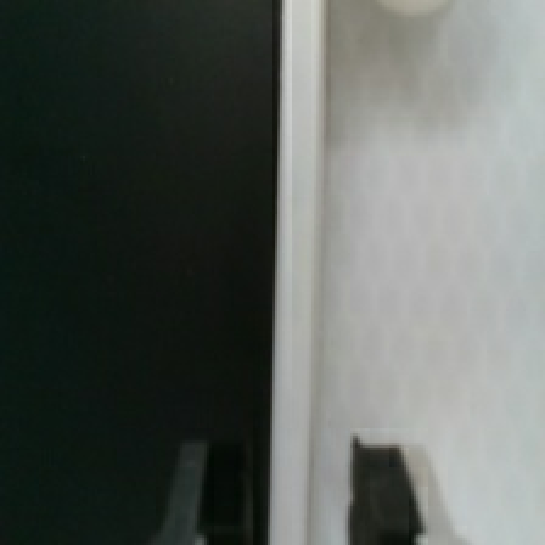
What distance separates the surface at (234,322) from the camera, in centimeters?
Roughly 10.0 centimeters from the viewpoint.
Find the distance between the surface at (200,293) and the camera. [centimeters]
That's 10.2 centimeters.
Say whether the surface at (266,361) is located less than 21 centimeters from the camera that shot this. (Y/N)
Y
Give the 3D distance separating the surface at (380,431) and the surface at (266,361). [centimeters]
approx 2.9 centimeters
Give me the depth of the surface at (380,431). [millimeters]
About 91 millimeters from the camera.
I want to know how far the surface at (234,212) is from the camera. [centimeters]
Roughly 10.0 centimeters from the viewpoint.
